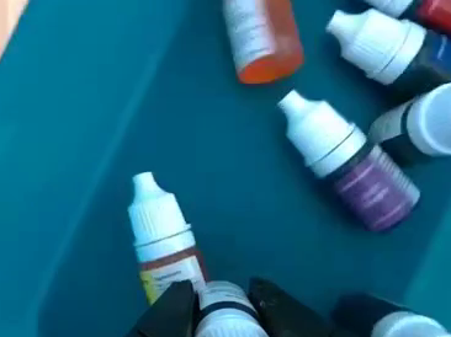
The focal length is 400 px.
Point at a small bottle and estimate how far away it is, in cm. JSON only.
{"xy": [350, 162], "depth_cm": 12.2}
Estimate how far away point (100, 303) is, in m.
0.139
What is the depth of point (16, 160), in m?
0.133
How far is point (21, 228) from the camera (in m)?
0.137
